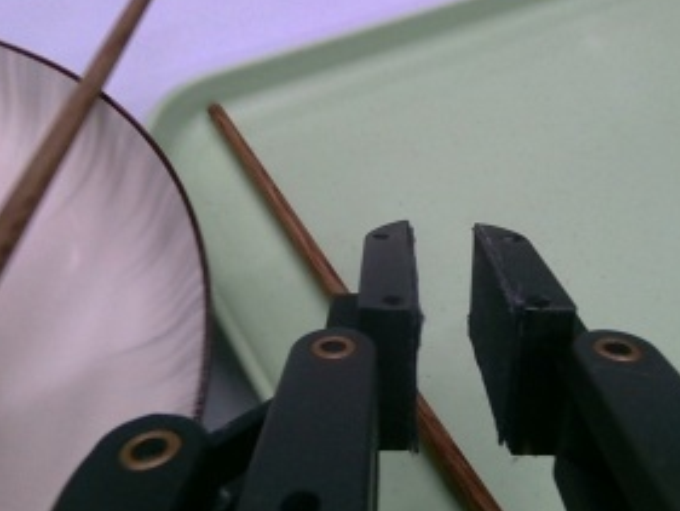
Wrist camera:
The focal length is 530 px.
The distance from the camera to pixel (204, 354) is 10.5 centimetres.
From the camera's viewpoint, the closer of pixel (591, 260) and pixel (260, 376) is pixel (260, 376).
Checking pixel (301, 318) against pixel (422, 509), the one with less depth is pixel (422, 509).
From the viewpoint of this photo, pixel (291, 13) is 21.0 centimetres away.
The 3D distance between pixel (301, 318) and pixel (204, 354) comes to 4.1 centimetres.
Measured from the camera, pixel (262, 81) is 17.7 centimetres away.
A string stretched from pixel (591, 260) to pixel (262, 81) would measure 12.2 centimetres.
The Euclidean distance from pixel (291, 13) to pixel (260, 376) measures 14.8 centimetres.
